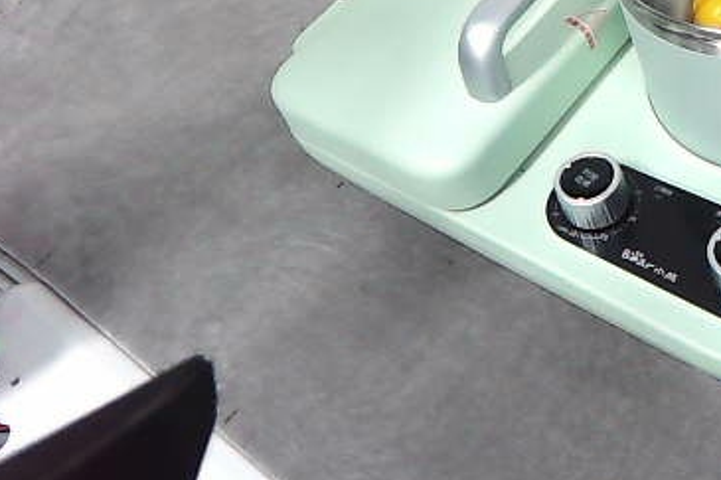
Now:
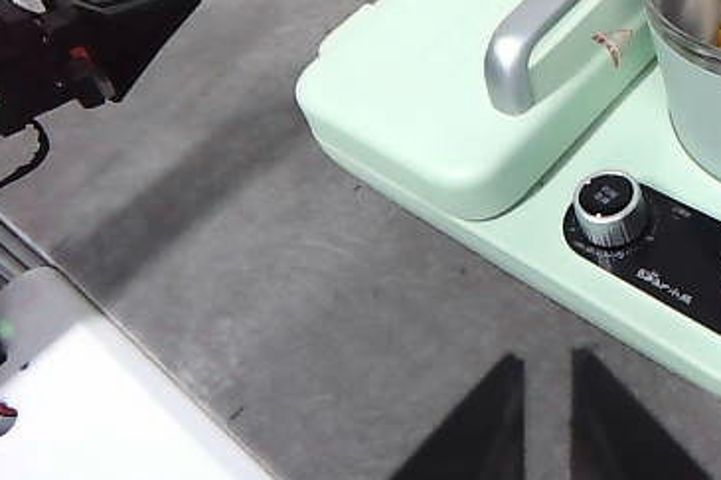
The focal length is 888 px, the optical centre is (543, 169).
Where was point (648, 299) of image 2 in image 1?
[634, 279]
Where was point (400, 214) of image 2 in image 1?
[384, 208]
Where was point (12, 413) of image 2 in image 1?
[5, 429]
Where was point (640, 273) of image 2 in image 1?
[625, 254]
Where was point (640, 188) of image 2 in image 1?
[621, 169]
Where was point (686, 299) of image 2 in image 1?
[671, 277]
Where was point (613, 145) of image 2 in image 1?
[592, 127]
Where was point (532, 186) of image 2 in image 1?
[513, 173]
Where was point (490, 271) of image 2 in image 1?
[477, 260]
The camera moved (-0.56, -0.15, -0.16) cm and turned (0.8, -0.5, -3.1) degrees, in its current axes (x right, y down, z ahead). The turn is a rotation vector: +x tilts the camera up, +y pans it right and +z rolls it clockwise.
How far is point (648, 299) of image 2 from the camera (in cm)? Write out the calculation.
Match in image 1: (634, 279)
Lens distortion: small
Corrected for the turn = (634, 279) rotated by (-0.8, 0.5, 3.1) degrees = (636, 297)
Shift in x = 636 − 648 = -12 px
Pixels from centre = 636 − 543 = 93 px
Depth = (focal length × move right − pixels from centre × move ahead) / shift = (888 × (-0.56) − 93 × (-0.16)) / (-12) = (-497.28 − (-14.88)) / (-12) = -482.4 / (-12) = 40.2 cm
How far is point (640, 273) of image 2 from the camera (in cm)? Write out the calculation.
Match in image 1: (625, 254)
Lens distortion: small
Corrected for the turn = (625, 254) rotated by (-0.8, 0.5, 3.1) degrees = (628, 271)
Shift in x = 628 − 640 = -12 px
Pixels from centre = 628 − 543 = 85 px
Depth = (focal length × move right − pixels from centre × move ahead) / shift = (888 × (-0.56) − 85 × (-0.16)) / (-12) = (-497.28 − (-13.6)) / (-12) = -483.68 / (-12) = 40.3 cm
